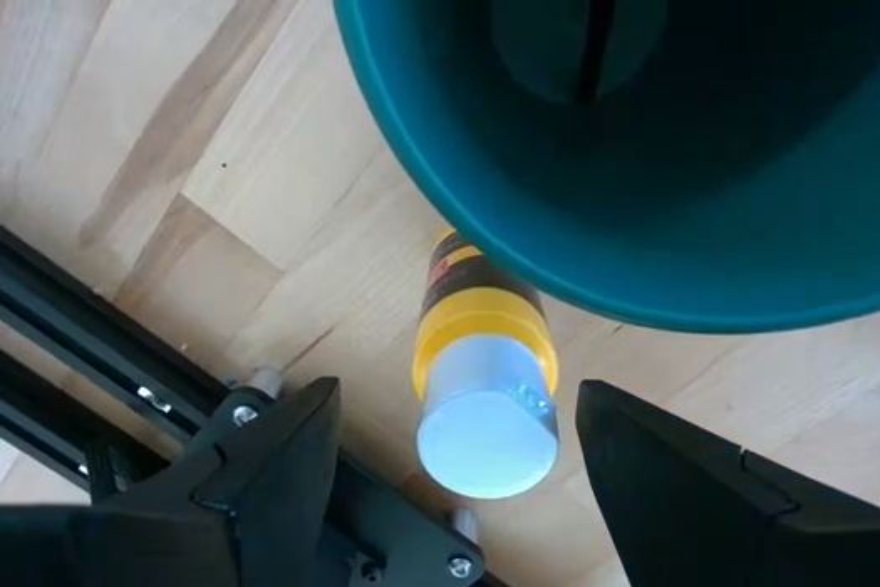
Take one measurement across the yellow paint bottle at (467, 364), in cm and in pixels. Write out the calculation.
Physical span ≈ 3.2 cm
Endpoints: (414, 364), (557, 364)
Span in pixels = 557 - 414 = 143 px
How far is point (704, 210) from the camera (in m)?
0.084
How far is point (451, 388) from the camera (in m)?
0.104
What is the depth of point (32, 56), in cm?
17.9
